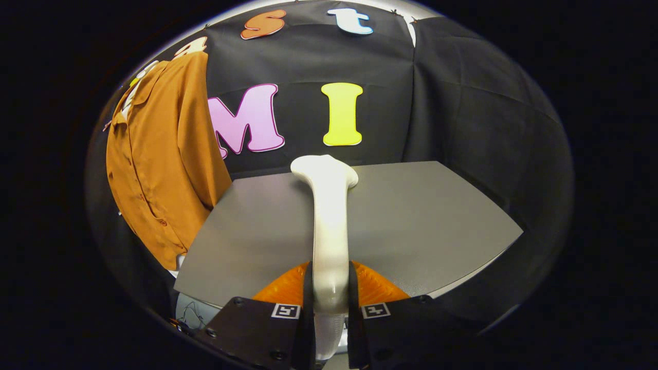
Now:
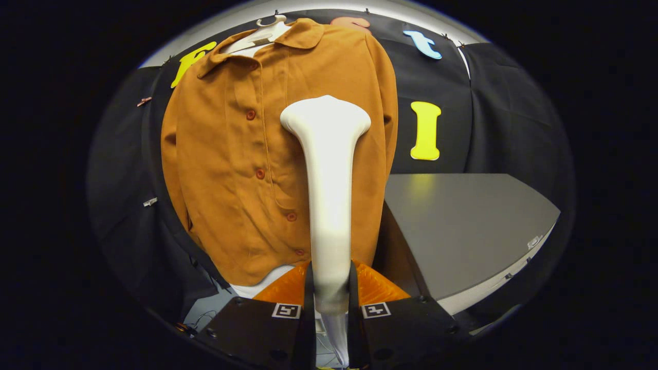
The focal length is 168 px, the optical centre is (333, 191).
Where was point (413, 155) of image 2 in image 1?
[326, 142]
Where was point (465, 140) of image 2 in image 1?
[401, 119]
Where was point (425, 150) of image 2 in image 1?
[342, 135]
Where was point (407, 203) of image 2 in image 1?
[216, 212]
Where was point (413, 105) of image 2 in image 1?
[324, 88]
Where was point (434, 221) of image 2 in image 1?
[213, 233]
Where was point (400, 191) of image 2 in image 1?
[225, 199]
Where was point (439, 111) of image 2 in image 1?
[360, 90]
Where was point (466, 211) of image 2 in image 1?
[258, 226]
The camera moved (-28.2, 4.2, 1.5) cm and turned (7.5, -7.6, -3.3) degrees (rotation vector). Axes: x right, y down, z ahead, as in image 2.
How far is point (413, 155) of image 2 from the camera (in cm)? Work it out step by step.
Match in image 1: (326, 142)
Lens distortion: too large to triangulate
Depth: about 68.0 cm
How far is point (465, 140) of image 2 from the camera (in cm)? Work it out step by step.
Match in image 1: (401, 119)
Lens distortion: too large to triangulate
Depth: about 64.5 cm
